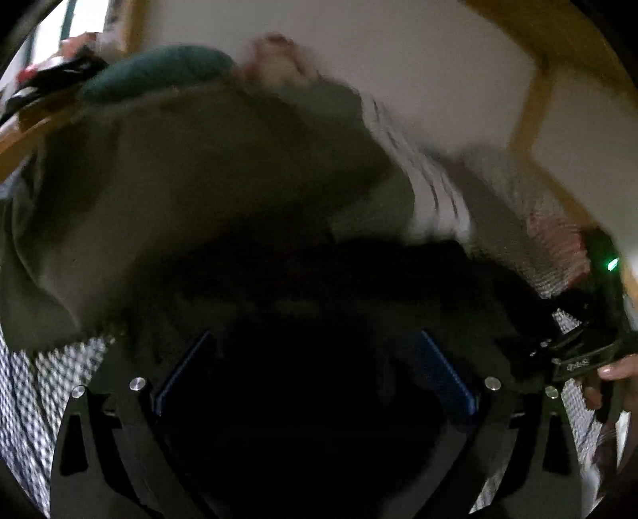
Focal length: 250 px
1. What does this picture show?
It shows a dim, close view from a black gripper of a pile of clothes in a room.
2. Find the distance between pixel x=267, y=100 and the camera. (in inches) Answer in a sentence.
It's about 13.0 in away.
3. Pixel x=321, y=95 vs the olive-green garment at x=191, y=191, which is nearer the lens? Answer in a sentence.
The nearer one is the olive-green garment at x=191, y=191.
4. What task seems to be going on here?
It looks like clothes are being picked up or sorted from a pile.
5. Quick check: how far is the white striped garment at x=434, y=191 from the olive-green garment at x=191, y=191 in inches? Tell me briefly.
Close to 15.8 in.
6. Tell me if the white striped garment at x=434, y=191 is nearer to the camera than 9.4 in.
no
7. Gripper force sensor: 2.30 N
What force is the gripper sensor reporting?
The gripper force sensor reports 2.30 N.
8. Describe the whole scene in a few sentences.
A heap of clothes and fabric is piled up indoors, with a large olive-green piece on the left and dark cloth in front of the gripper. Checked fabric shows at the sides, and a pale wall with wooden trim is behind the pile. At the right edge, a hand is next to a black device with a green light.
